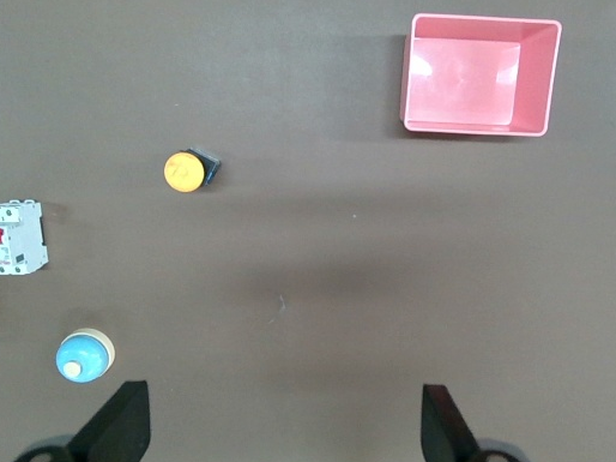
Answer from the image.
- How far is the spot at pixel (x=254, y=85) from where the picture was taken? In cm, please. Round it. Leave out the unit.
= 52
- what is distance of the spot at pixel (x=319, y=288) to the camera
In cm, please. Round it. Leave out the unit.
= 57
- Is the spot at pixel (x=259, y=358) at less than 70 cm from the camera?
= yes
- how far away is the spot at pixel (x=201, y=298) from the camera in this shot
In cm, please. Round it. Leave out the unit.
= 58
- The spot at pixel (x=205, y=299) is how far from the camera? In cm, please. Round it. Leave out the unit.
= 58
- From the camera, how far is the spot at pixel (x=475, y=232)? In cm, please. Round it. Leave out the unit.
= 55
